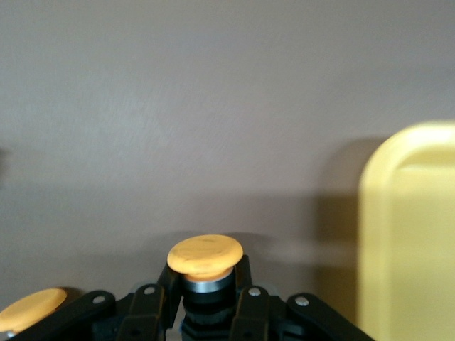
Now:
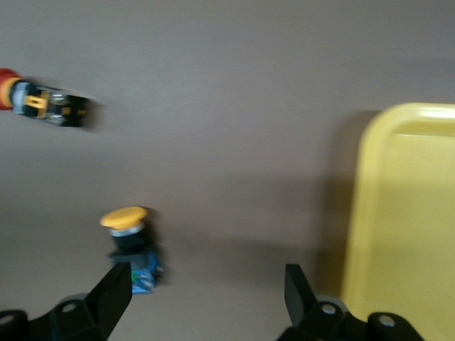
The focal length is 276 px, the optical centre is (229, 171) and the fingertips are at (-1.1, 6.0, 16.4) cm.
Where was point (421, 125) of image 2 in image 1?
[435, 155]
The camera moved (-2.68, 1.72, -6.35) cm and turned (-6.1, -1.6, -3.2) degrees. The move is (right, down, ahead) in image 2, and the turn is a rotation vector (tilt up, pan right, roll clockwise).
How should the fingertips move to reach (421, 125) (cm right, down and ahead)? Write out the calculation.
In image 1: (435, 155)
Lens distortion: small
Corrected for the turn = (435, 155) rotated by (6.1, 1.6, 3.2) degrees = (451, 137)
Shift in x = 451 - 421 = 30 px
Pixels from centre = 451 - 229 = 222 px
Depth = (focal length * move right - pixels from centre * move ahead) / shift = (276 * (-2.68) - 222 * (-6.35)) / 30 = (-739.68 - (-1409.7)) / 30 = 670.02 / 30 = 22.3 cm
Right of the camera: about 15.7 cm
Down from the camera: about -3.8 cm
Offset = (right, down, depth) - fingertips = (15.7, -3.8, 22.3) - (-1.1, 6.0, 16.4) = (16.8, -9.8, 5.9) cm
Is that point where the fingertips would close? no
